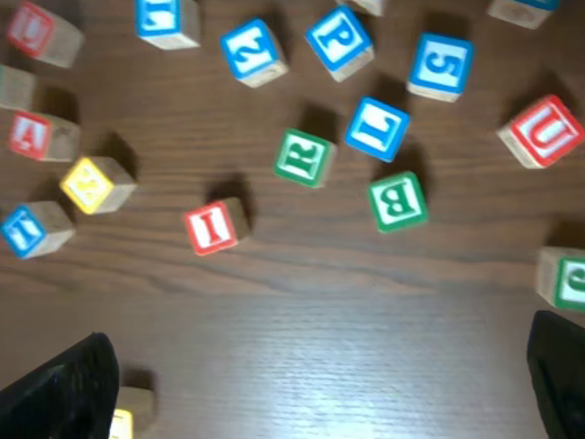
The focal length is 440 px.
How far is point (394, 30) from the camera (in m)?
0.28
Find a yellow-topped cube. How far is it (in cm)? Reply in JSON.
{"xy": [97, 185], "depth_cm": 29.9}
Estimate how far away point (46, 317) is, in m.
0.35
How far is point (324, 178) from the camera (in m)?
0.29
